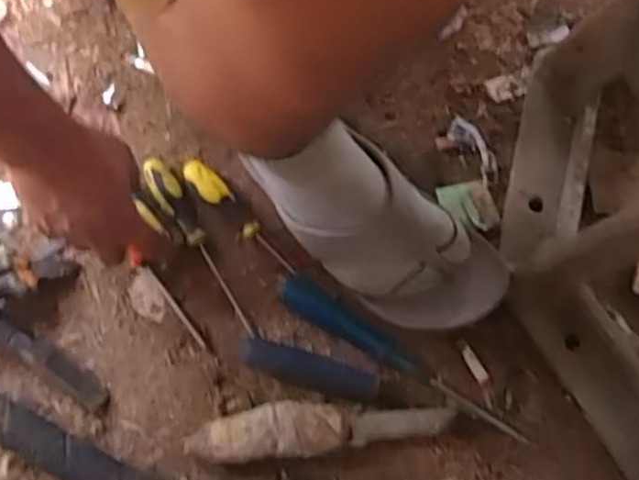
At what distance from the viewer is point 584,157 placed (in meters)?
0.617

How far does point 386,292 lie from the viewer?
22.99 inches

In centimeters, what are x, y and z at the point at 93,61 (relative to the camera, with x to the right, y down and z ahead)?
(-20.6, -16.2, 65.8)

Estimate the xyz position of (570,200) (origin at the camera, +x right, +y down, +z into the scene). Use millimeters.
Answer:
(213, -33, 616)

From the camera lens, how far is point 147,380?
591mm

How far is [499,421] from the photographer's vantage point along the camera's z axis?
1.943ft

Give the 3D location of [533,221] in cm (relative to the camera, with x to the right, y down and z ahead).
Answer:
(18.4, -1.6, 62.4)

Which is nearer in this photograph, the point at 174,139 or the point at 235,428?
the point at 235,428

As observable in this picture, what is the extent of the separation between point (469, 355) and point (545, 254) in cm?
10.6

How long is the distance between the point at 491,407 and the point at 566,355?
0.075 meters

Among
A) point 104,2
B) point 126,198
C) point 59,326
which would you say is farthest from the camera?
point 104,2

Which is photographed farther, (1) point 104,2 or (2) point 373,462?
(1) point 104,2

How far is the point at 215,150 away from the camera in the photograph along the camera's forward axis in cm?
63.9

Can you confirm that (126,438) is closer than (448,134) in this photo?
Yes

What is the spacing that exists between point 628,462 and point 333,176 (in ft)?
1.077

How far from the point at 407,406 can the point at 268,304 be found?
146mm

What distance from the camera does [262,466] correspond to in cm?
57.4

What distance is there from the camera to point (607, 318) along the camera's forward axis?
594 mm

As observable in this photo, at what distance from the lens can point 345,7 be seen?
0.178 m

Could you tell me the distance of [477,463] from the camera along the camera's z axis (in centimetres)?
59.8

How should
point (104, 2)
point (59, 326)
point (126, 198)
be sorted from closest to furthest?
point (126, 198), point (59, 326), point (104, 2)

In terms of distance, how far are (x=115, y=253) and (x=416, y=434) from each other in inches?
11.06

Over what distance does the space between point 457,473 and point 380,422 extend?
0.259 feet
